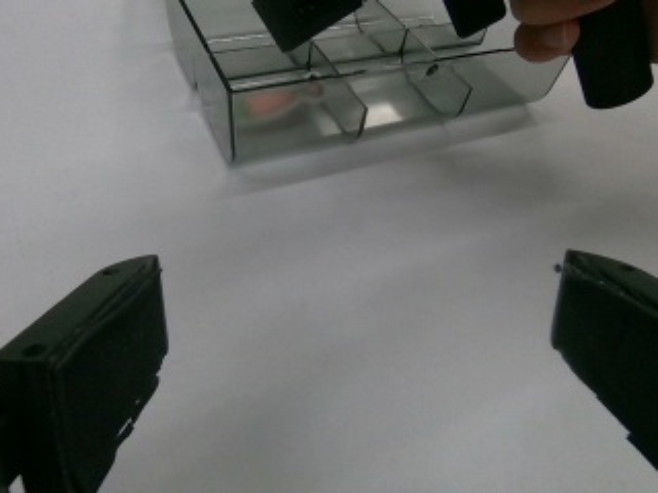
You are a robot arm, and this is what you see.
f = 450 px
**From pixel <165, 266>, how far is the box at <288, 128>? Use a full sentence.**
From pixel <165, 266> to the box at <288, 128> it is 7.6 centimetres.

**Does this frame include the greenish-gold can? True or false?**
false

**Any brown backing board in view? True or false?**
false

